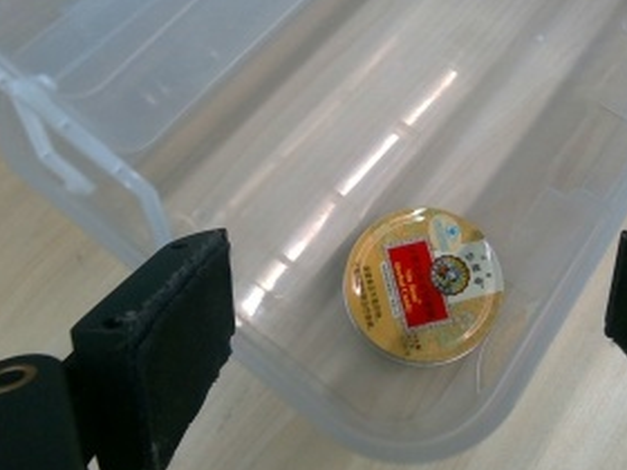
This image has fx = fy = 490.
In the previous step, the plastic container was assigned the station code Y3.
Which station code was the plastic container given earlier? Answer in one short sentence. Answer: The container was given station code Y3.
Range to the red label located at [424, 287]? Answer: 20.7 centimetres
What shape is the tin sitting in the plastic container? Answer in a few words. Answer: Round, like a disc.
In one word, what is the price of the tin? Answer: I can't tell the tin's price from the photo.
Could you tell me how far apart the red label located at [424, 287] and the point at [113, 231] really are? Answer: 16.0 centimetres
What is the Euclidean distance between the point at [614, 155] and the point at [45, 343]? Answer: 30.4 centimetres
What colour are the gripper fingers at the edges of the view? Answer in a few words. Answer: They are black.
